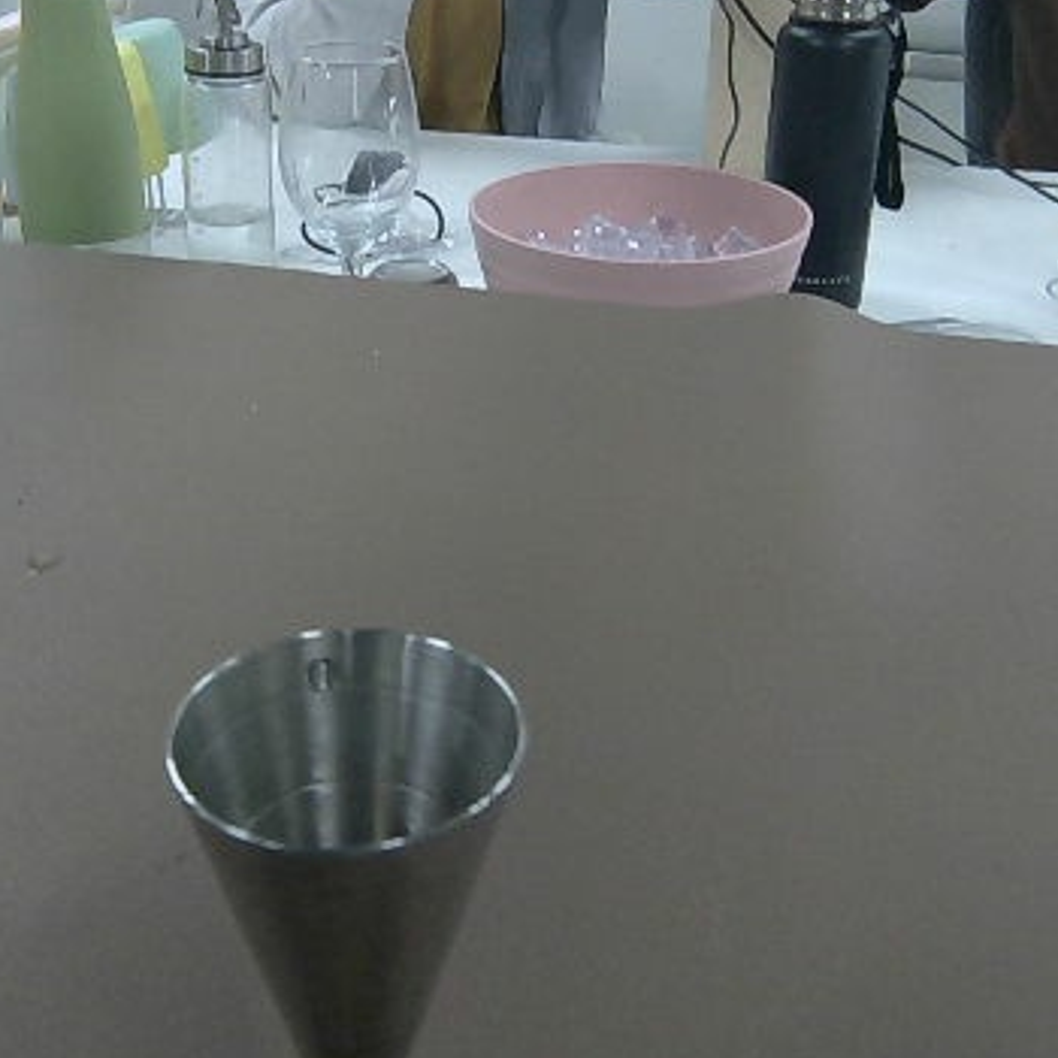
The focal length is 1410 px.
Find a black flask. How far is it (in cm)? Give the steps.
Position in the image: (832, 46)
Edge pixels: (771, 119), (882, 131)
Span in the image = sqrt((882 - 771)**2 + (131 - 119)**2) = 112 px
Physical span ~ 6.8 cm
Distance from the camera = focal length * physical span / span in the image = 1410 * 6.8 / 112 = 85.6 cm
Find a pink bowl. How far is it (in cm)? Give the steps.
Position in the image: (557, 197)
Edge pixels: (476, 234), (805, 234)
Span in the image = 805 - 476 = 329 px
Physical span ~ 19.3 cm
Distance from the camera = focal length * physical span / span in the image = 1410 * 19.3 / 329 = 82.7 cm
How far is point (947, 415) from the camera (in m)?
0.541
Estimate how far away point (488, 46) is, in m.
1.438
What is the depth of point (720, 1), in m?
1.151
